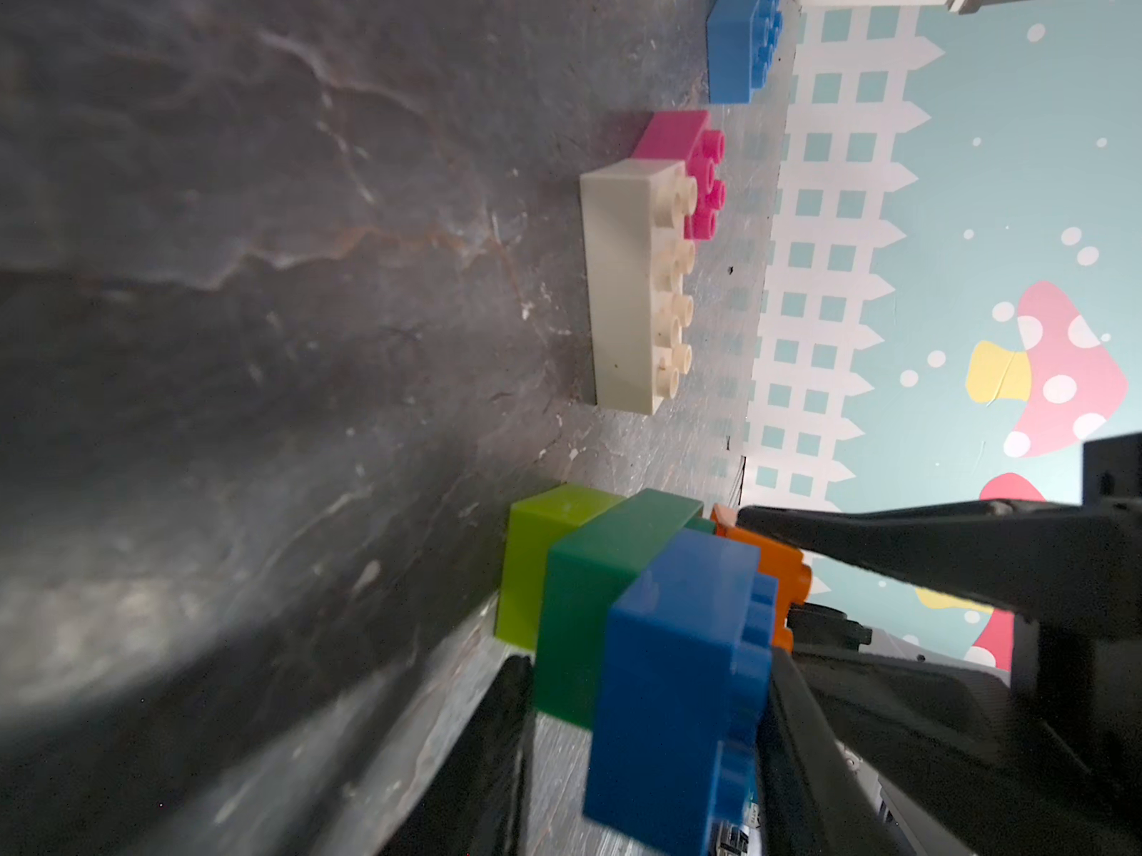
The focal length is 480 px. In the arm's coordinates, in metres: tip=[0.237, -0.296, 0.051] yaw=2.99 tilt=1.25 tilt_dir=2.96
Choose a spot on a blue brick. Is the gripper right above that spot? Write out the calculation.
Blue brick: pixel (689, 625)
Going straight down, the gripper lands at: (584, 669)
Error right in the image ≈ 0.000 m
Error up in the image ≈ 0.020 m
Image right, in the arm's axes = (cos(yaw), sin(yaw)) = (cos(2.99), sin(2.99)) = (-0.989, 0.151)
Image up, in the arm's axes = (-sin(yaw), cos(yaw)) = (-0.151, -0.989)
Move = error right × image right + error up × image up = 0.000 × (-0.989, 0.151) + 0.020 × (-0.151, -0.989) = (-0.003, -0.020) m
New position = tip + move = (0.237, -0.296) + (-0.003, -0.020) = (0.234, -0.316) m
Distance to move = √((-0.003)² + (-0.020)²) = 0.02022 m
Lined up (within 0.02 m)? 0.02022 ≥ 0.02, so no
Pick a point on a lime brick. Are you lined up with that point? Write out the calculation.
Lime brick: pixel (546, 515)
Going straight down, the gripper lands at: (584, 669)
Error right in the image ≈ 0.020 m (measured parallel to the ground, though from here the point appears left of the landing spot)
Error up in the image ≈ 0.017 m
Image right, in the arm's axes = (cos(yaw), sin(yaw)) = (cos(2.99), sin(2.99)) = (-0.989, 0.151)
Image up, in the arm's axes = (-sin(yaw), cos(yaw)) = (-0.151, -0.989)
Move = error right × image right + error up × image up = 0.020 × (-0.989, 0.151) + 0.017 × (-0.151, -0.989) = (-0.022, -0.014) m
New position = tip + move = (0.237, -0.296) + (-0.022, -0.014) = (0.215, -0.310) m
Distance to move = √((-0.022)² + (-0.014)²) = 0.026 m
Lined up (within 0.02 m)? 0.026 ≥ 0.02, so no
